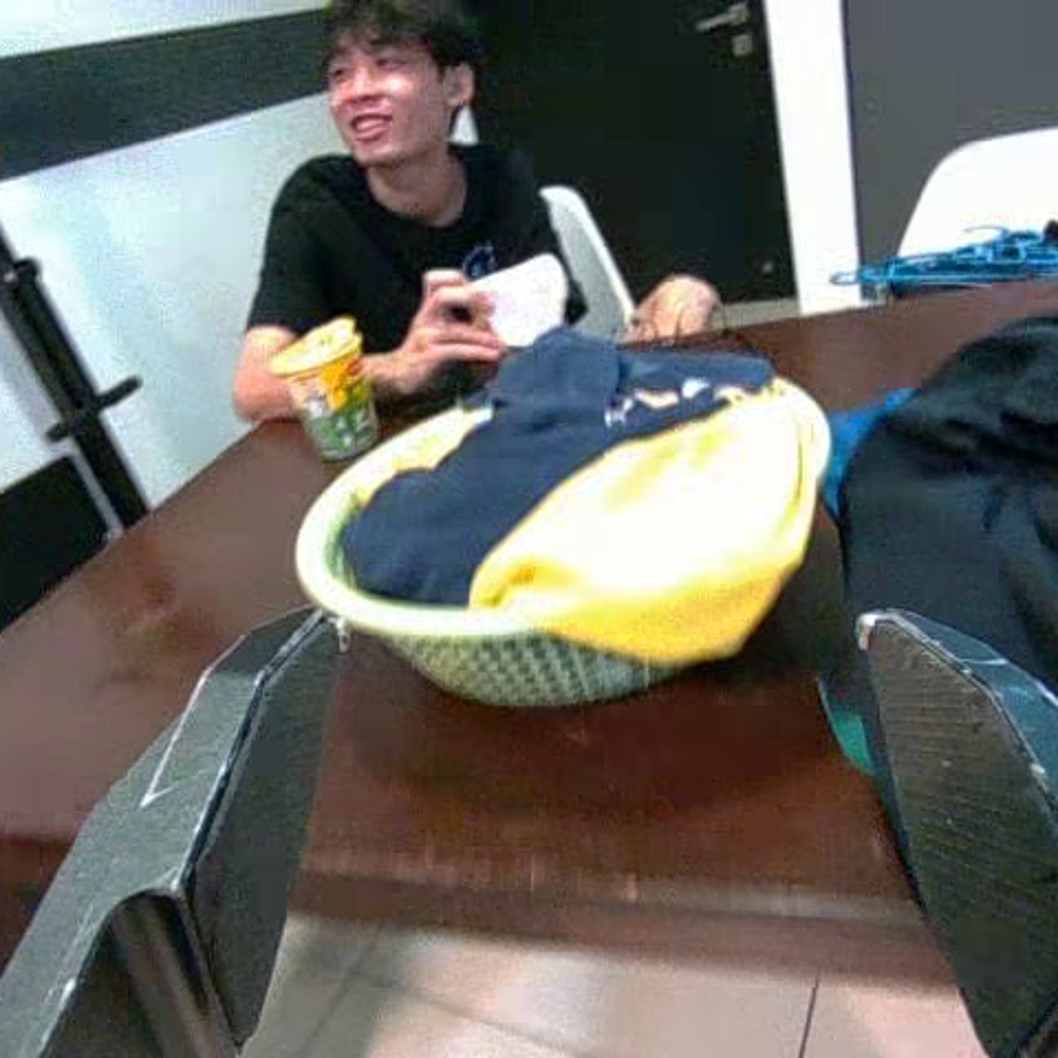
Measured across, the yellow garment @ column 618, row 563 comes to 4.7 inches.
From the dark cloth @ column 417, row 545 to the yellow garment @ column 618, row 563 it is 5.0 inches.
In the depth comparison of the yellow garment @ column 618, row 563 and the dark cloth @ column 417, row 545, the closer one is the yellow garment.
